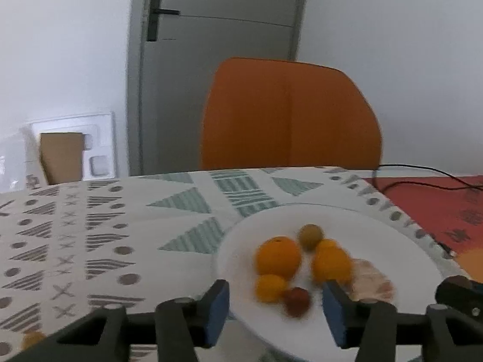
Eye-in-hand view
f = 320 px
Prompt: If a visual-servo error is the small red fruit located at column 296, row 299's pixel position minus the peeled citrus located at column 371, row 285's, does the x part of that error point right or left?
(a) left
(b) right
Response: a

Prompt: Cutting a strip off one side of this photo to lose the peeled citrus located at column 371, row 285 but keep the orange chair located at column 290, row 118, which side should I cut, right or left?
(a) right
(b) left
Response: a

Prompt: Suppose the lens is sharp at the distance of the small red fruit located at column 296, row 299. Is the orange chair located at column 290, row 118 blurry from being in front of the focus or behind the focus?
(a) in front of the focus
(b) behind the focus
Response: b

Prompt: If you slide a sheet of paper down over the printed photo from its top edge, which of the orange chair located at column 290, row 118 or the small green-brown fruit located at column 310, row 237 gets hidden first?
(a) the small green-brown fruit
(b) the orange chair
Response: b

